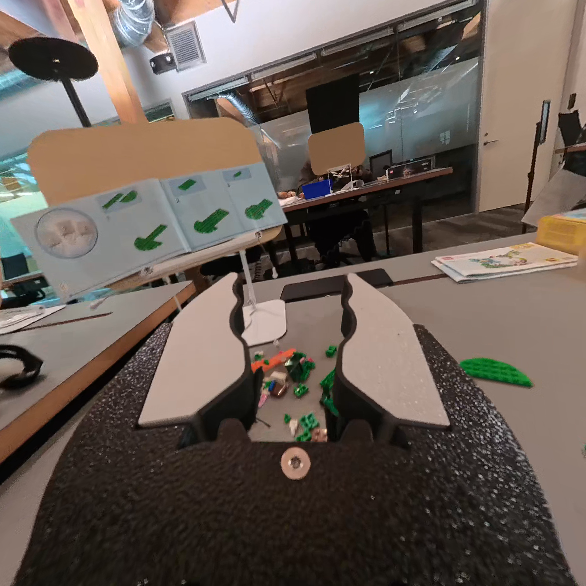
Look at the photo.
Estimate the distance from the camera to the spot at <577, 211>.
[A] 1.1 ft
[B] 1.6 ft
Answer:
[B] 1.6 ft
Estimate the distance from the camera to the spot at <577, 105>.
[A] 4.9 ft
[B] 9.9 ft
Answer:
[B] 9.9 ft
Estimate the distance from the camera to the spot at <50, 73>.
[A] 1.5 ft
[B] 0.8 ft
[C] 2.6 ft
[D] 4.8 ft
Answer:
[D] 4.8 ft
